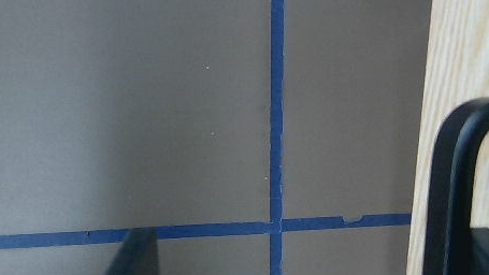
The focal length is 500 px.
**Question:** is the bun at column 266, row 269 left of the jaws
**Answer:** No bun in view, so I can't say.

**Question:** I'm trying to aim at the handle at column 456, row 218 — tell me the sideways and up/down shift. Use millimeters.
**Answer:** right 39mm; up 17mm

